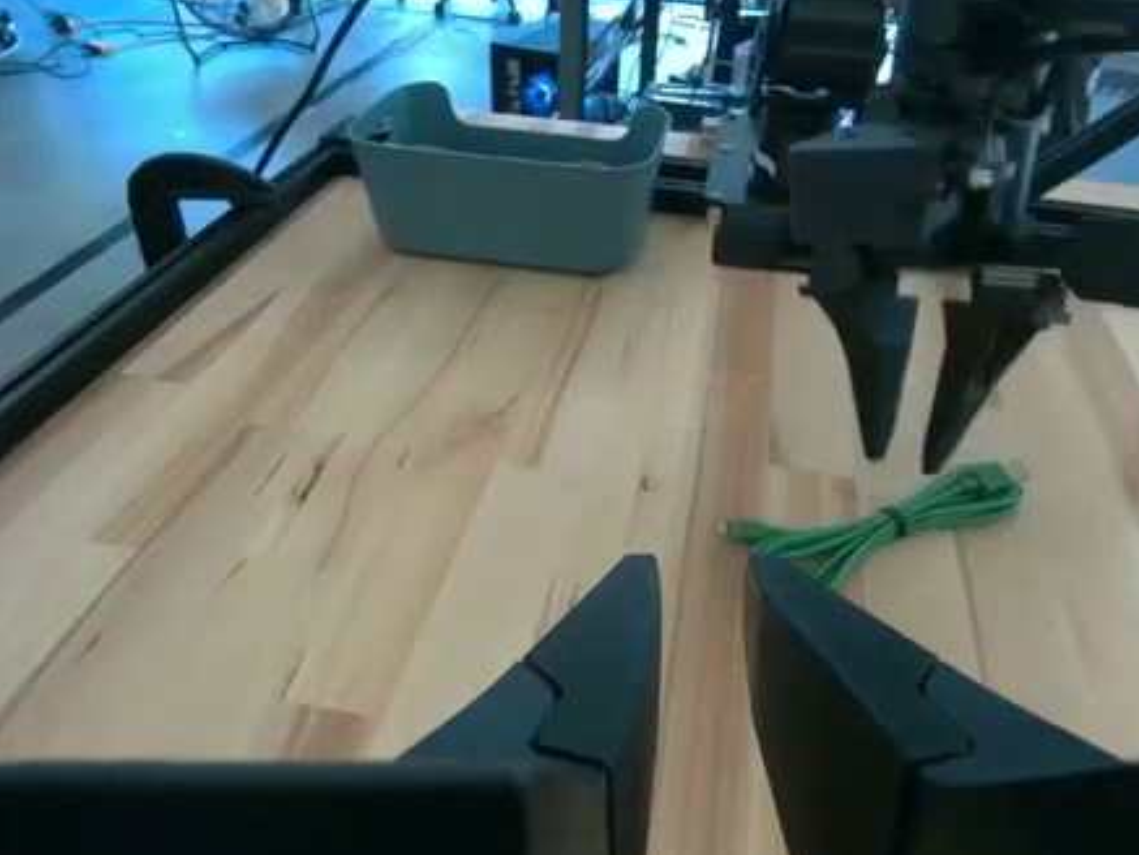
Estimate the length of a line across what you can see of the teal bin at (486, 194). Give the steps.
Real span ≈ 19.7 cm
Opposite edges: (357, 163), (650, 192)
Apparent span = √((650 - 357)² + (192 - 163)²) = 294 px
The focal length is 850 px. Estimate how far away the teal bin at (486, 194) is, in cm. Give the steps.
Depth = focal length × real span / apparent span = 850 × 19.7 / 294 = 57.0 cm
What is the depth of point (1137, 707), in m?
0.329
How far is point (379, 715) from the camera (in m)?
0.309
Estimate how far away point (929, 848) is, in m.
0.056
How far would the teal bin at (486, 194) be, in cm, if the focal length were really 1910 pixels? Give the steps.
Depth = focal length × real span / apparent span = 1910 × 19.7 / 294 = 128.0 cm
